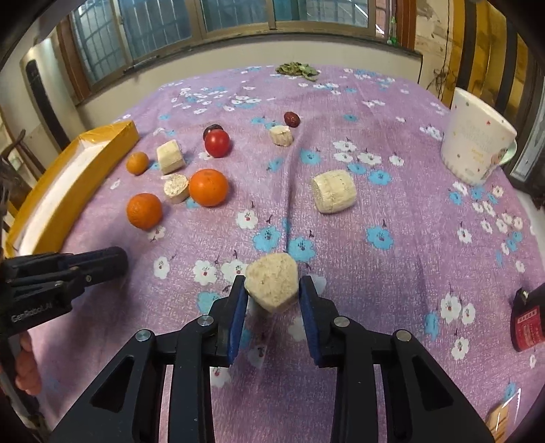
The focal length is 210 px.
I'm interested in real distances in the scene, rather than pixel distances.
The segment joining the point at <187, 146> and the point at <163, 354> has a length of 10.0in.
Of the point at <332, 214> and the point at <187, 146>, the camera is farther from the point at <187, 146>.
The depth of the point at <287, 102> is 12.1in.
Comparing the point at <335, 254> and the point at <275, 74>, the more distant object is the point at <275, 74>.
